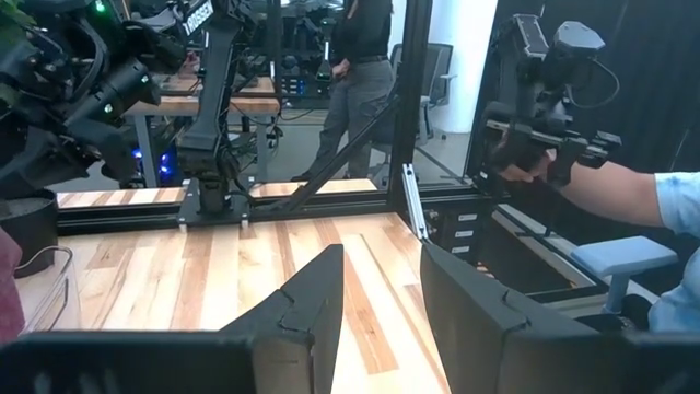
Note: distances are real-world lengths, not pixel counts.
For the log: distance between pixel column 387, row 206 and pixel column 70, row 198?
25.3 inches
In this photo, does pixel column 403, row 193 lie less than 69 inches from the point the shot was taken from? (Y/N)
Y
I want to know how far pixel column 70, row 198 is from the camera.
27.8 inches
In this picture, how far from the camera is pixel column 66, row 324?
15.1 inches
